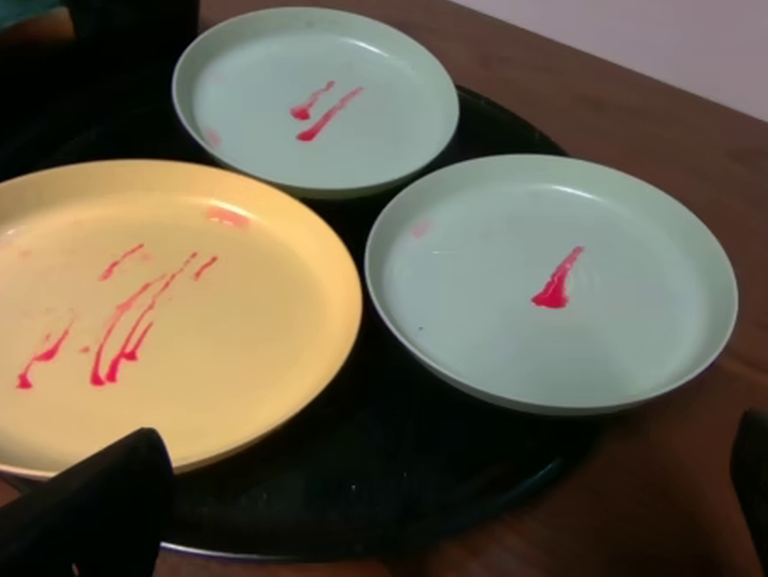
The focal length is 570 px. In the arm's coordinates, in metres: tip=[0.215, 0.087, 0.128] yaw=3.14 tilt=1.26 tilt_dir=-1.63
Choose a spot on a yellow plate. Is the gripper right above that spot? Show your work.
Yellow plate: pixel (108, 324)
Spot straight below the gripper: below the image
Gap right in the image ≈ -0.125 m
Gap up in the image ≈ 0.117 m
Image right, in the arm's axes = (cos(yaw), sin(yaw)) = (cos(3.14), sin(3.14)) = (-1.000, 0.002)
Image up, in the arm's axes = (-sin(yaw), cos(yaw)) = (-0.002, -1.000)
Move = gap right × image right + gap up × image up = -0.125 × (-1.000, 0.002) + 0.117 × (-0.002, -1.000) = (0.125, -0.117) m
Target = tip + move = (0.215, 0.087) + (0.125, -0.117) = (0.340, -0.030) m
Length of the move = √(0.125² + (-0.117)²) = 0.171 m
Lined up (within 0.02 m)? 0.171 ≥ 0.02, so no
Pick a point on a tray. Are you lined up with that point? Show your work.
Tray: pixel (403, 461)
Spot straight below the gripper: below the image
Gap right in the image ≈ 0.010 m
Gap up in the image ≈ 0.071 m
Image right, in the arm's axes = (cos(yaw), sin(yaw)) = (cos(3.14), sin(3.14)) = (-1.000, 0.002)
Image up, in the arm's axes = (-sin(yaw), cos(yaw)) = (-0.002, -1.000)
Move = gap right × image right + gap up × image up = 0.010 × (-1.000, 0.002) + 0.071 × (-0.002, -1.000) = (-0.010, -0.071) m
Target = tip + move = (0.215, 0.087) + (-0.010, -0.071) = (0.205, 0.016) m
Length of the move = √((-0.010)² + (-0.071)²) = 0.072 m
Lined up (within 0.02 m)? 0.072 ≥ 0.02, so no
